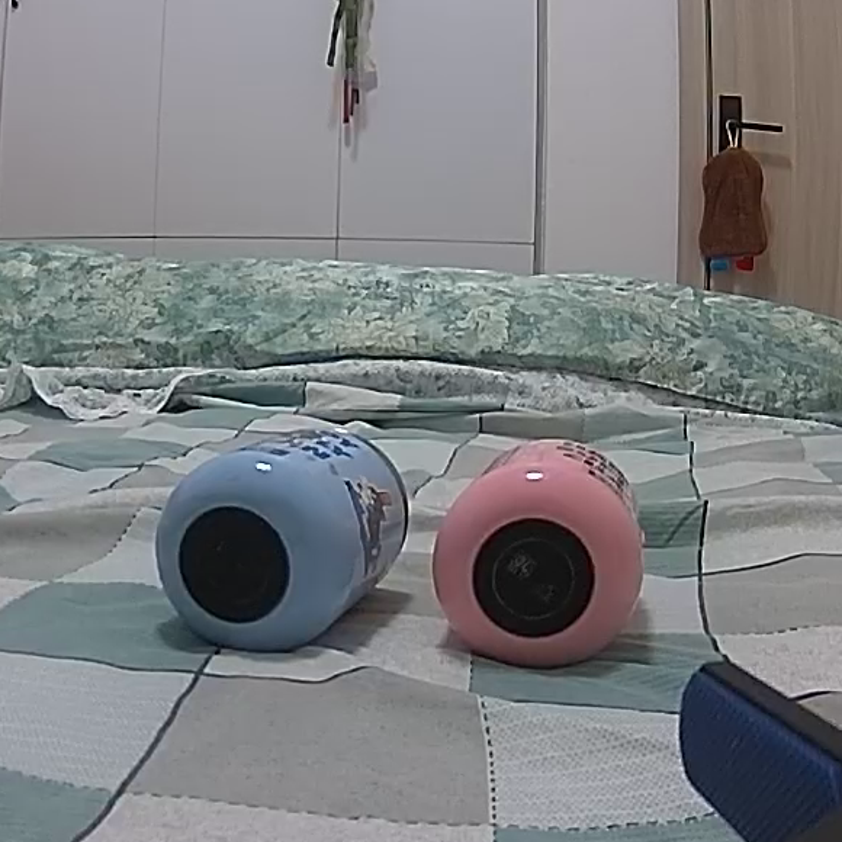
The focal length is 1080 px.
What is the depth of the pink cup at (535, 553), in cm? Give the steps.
True span ≈ 7.9 cm
Endpoints: (434, 553), (642, 553)
Apparent span = 642 - 434 = 208 px
Depth = focal length * true span / apparent span = 1080 * 7.9 / 208 = 41.0 cm
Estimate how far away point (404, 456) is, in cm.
87.6
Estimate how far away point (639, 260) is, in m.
2.228
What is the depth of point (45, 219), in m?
2.495
